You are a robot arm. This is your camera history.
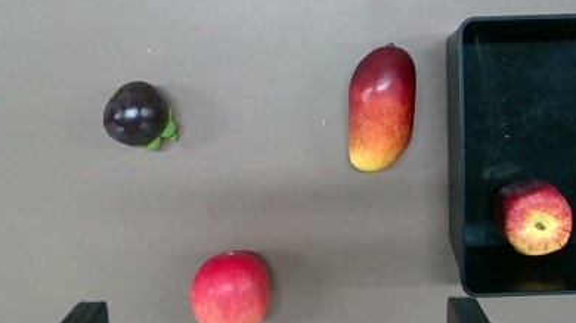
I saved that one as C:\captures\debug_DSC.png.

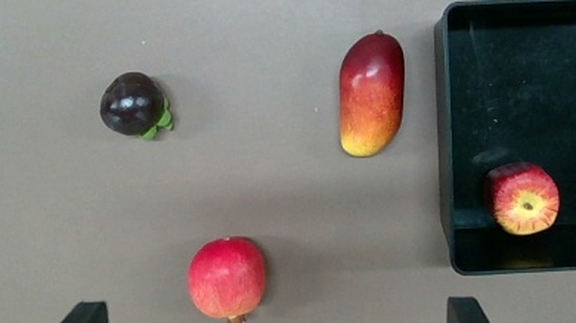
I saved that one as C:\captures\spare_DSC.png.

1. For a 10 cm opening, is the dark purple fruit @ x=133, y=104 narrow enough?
yep
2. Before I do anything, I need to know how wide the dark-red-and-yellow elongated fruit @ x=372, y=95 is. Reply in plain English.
I'd put it at 6.2 cm.
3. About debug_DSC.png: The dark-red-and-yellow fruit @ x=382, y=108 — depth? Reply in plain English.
Roughly 52.4 cm.
